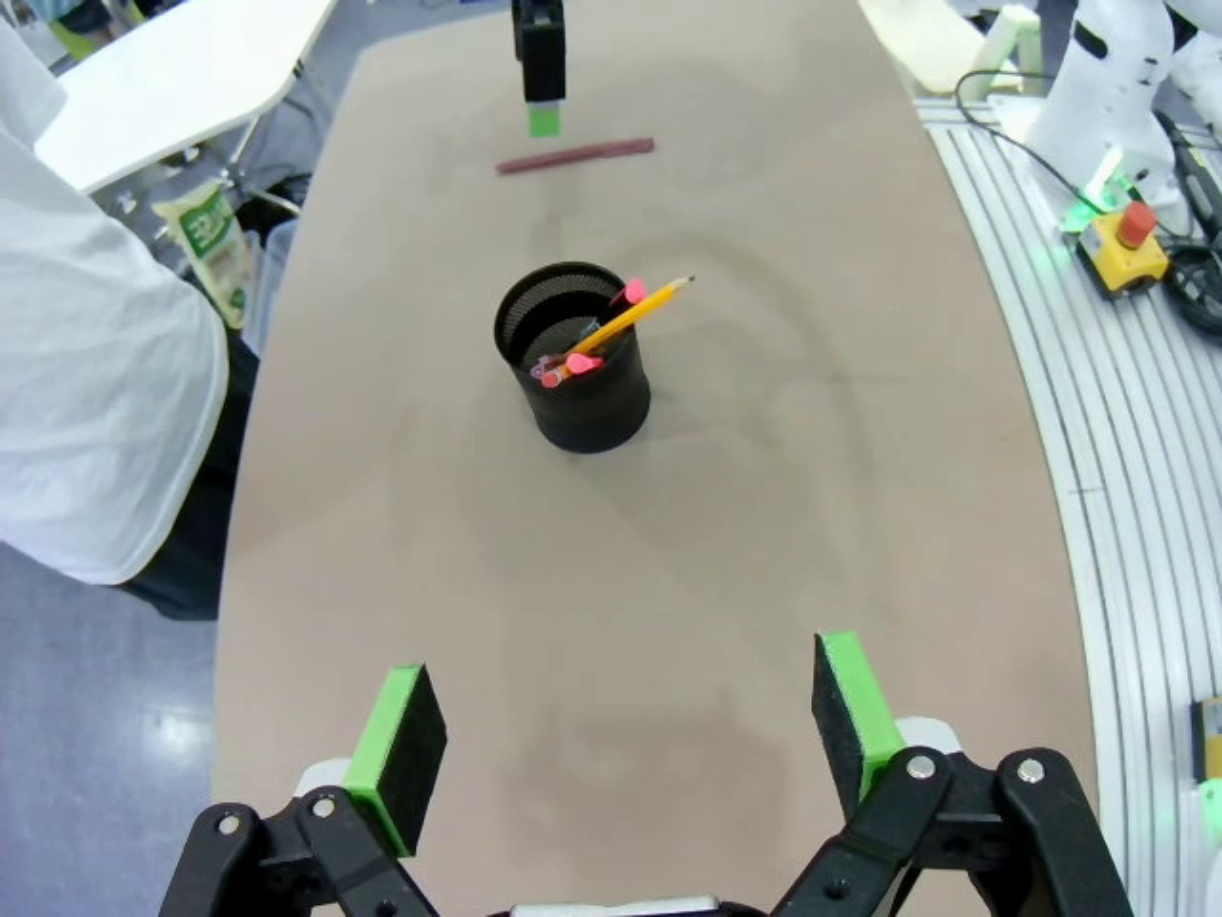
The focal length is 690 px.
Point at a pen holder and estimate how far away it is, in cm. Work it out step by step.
Location: (592, 411)
Endpoints: (548, 266), (594, 451)
Size in the image = √((594 - 548)² + (451 - 266)²) = 191 px
Actual size ≈ 12.4 cm
Depth = focal length × actual size / size in the image = 690 × 12.4 / 191 = 44.8 cm
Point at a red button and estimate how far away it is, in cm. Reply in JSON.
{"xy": [1138, 220], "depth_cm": 51.1}
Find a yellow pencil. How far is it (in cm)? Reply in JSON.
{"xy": [592, 342], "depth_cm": 36.2}
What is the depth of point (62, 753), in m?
1.379
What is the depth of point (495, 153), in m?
0.590
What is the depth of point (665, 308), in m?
0.499
